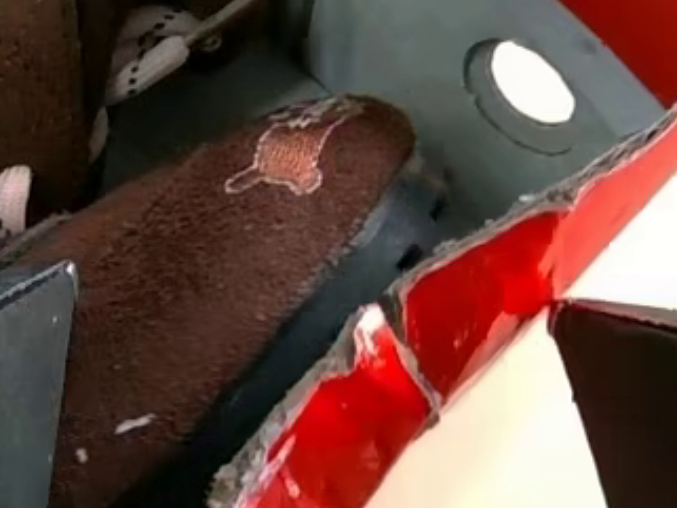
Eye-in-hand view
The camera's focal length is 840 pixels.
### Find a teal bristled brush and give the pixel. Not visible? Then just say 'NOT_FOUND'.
NOT_FOUND

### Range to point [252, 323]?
Maybe 0.099 m.

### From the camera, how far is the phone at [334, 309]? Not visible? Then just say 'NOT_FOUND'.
NOT_FOUND

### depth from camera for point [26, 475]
It's roughly 0.082 m from the lens.

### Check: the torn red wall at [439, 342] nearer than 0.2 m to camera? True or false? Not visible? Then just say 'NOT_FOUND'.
true

